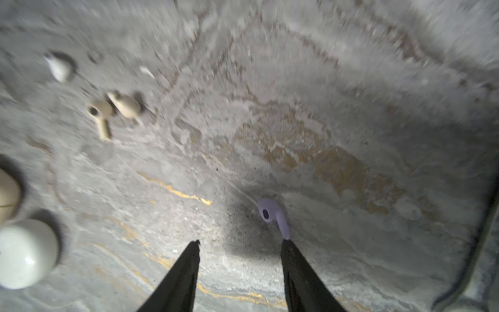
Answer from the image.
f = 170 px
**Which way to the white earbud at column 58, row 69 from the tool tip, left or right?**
To reach the white earbud at column 58, row 69, the hand has to go left.

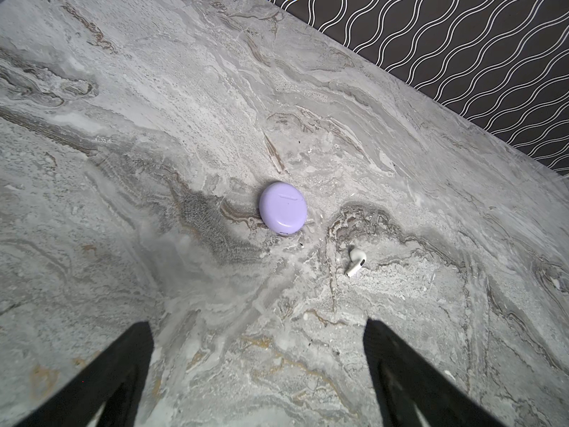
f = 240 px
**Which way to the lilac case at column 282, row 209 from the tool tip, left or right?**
To reach the lilac case at column 282, row 209, the hand has to go right.

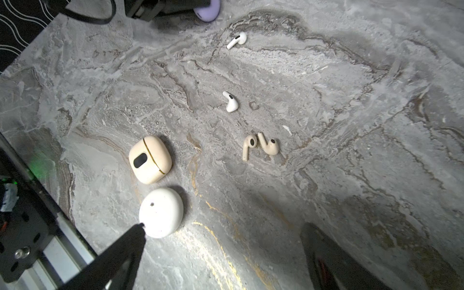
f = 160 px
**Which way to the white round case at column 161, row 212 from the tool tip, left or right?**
To reach the white round case at column 161, row 212, the hand has to go left.

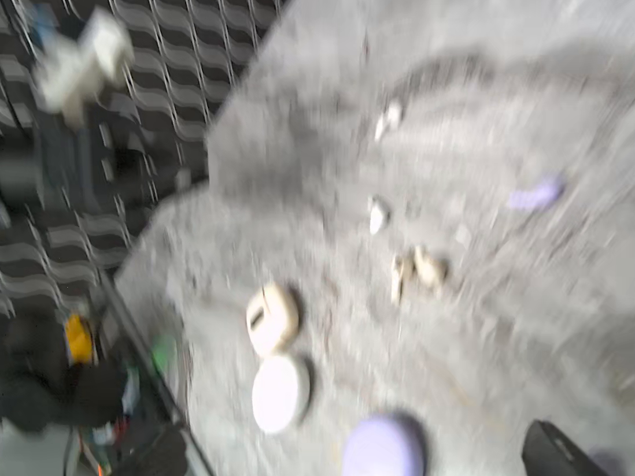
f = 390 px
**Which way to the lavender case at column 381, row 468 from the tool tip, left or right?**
To reach the lavender case at column 381, row 468, the hand has to go right.

